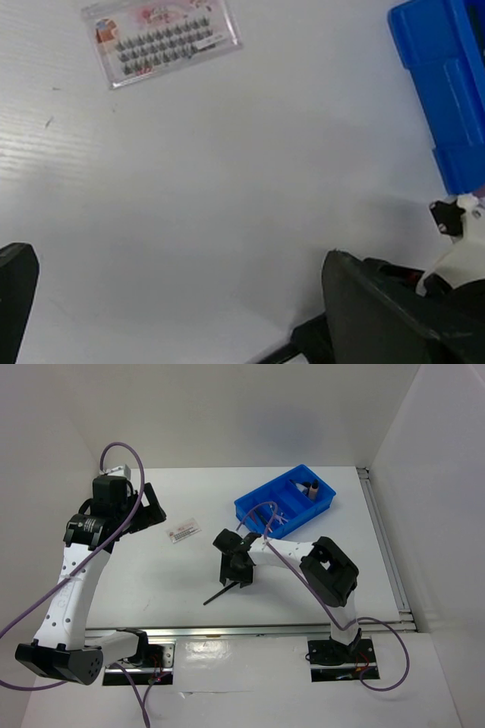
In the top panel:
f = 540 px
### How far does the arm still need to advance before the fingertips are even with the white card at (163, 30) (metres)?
Approximately 0.292 m

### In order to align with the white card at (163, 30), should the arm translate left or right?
Left

